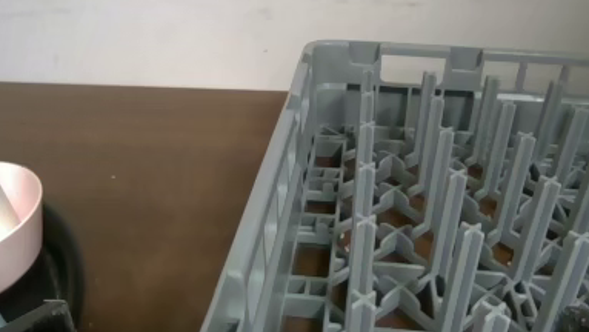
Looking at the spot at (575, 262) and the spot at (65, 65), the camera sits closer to the spot at (575, 262).
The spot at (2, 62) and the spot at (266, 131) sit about 365 millimetres from each other.
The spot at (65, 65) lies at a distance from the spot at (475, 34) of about 501 millimetres.
